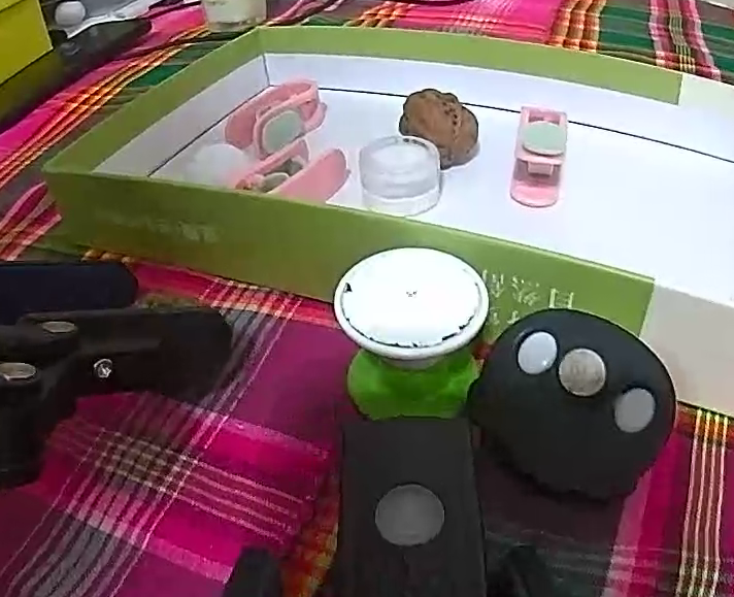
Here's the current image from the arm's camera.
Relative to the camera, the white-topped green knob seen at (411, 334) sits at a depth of 13.2 cm.
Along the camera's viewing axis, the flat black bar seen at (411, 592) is 9.9 cm out.
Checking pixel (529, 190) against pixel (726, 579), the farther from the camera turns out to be pixel (529, 190).
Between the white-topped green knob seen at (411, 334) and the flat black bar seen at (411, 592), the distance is 5.3 cm.
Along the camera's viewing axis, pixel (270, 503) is 13.8 cm out.
